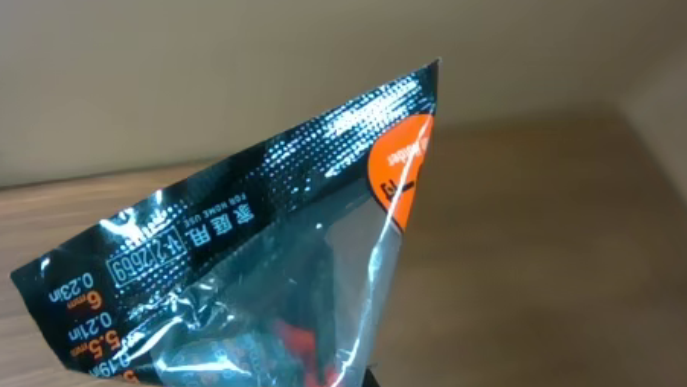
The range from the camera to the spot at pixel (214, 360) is 3 inches.
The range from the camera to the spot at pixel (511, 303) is 17 inches.
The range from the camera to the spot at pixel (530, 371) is 16 inches.
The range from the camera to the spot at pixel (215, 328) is 3 inches.
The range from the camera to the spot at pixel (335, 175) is 3 inches.
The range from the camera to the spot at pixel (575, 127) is 22 inches.
